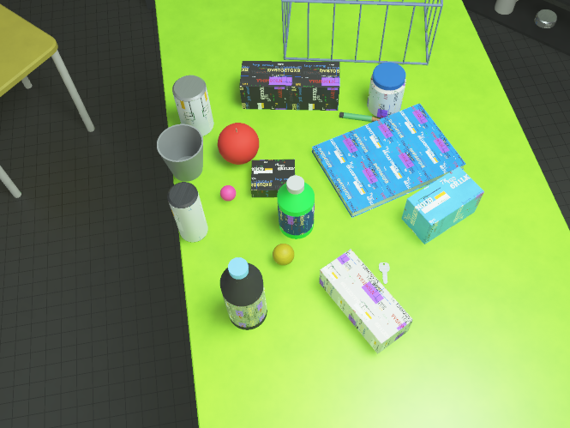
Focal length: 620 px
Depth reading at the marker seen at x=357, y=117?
roughly 127.2 centimetres
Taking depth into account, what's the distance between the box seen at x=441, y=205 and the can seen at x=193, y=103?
roughly 50.0 centimetres
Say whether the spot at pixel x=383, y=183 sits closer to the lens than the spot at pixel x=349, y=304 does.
no
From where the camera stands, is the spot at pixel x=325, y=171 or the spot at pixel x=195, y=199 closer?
the spot at pixel x=195, y=199
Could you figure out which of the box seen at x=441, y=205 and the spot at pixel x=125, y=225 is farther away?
the spot at pixel x=125, y=225
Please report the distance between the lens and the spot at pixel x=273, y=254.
roughly 110.1 centimetres
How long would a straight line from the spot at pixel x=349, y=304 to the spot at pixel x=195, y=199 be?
roughly 31.2 centimetres
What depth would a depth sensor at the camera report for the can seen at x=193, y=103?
roughly 117.4 centimetres
